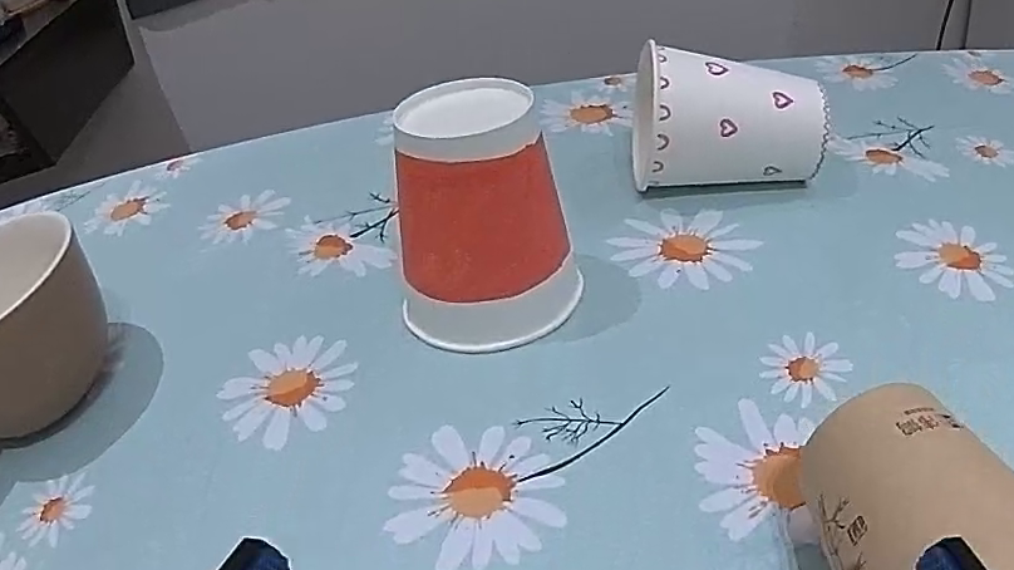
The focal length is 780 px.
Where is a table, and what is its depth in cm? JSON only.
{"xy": [665, 327], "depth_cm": 31.4}
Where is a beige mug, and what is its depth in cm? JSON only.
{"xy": [0, 333], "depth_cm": 23.4}
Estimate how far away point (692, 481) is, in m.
0.253
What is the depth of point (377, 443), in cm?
27.2
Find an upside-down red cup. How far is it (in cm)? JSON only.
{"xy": [478, 234], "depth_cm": 28.0}
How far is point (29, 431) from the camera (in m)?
0.269
